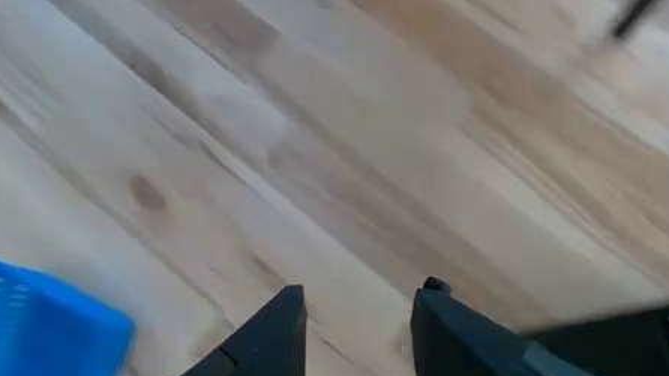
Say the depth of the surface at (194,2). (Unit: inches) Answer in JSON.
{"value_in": 14.5}
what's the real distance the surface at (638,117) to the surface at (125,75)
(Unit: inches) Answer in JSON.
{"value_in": 13.9}
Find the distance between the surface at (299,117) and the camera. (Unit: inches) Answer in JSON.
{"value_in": 13.5}
